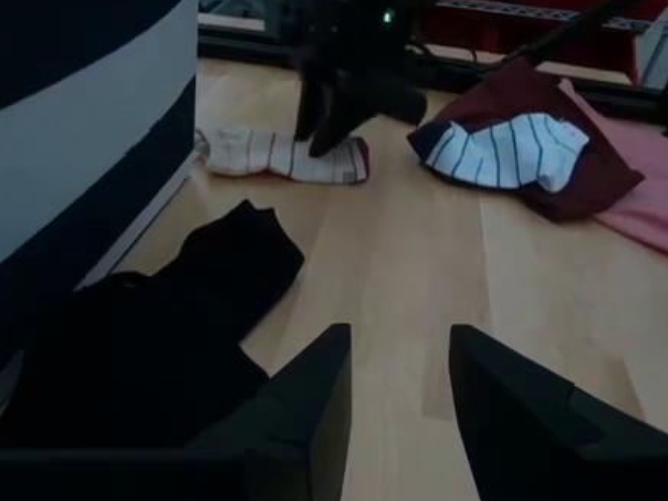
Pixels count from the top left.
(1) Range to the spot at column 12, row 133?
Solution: 0.194 metres
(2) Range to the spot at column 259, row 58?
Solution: 0.638 metres
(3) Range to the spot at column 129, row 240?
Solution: 0.339 metres
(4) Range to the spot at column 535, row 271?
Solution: 0.361 metres
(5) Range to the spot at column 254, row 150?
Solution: 0.462 metres
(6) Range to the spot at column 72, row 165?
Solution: 0.241 metres
